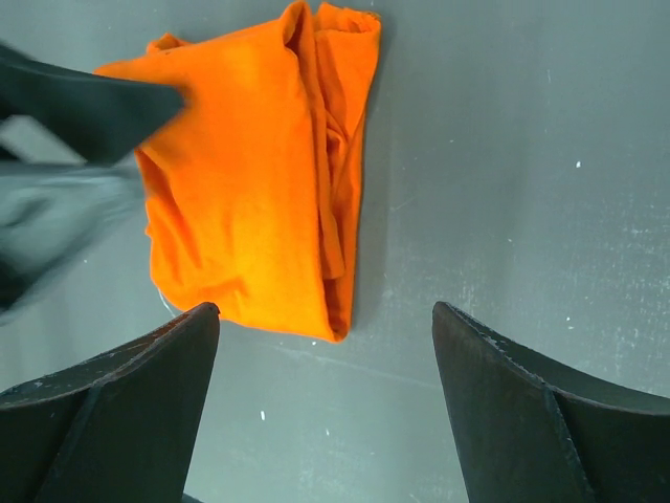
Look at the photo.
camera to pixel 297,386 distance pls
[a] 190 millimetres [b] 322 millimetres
[b] 322 millimetres
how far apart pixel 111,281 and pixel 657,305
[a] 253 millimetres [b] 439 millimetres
[b] 439 millimetres
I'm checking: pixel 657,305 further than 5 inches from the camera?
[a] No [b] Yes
[b] Yes
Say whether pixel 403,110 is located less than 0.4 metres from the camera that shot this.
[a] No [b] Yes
[b] Yes
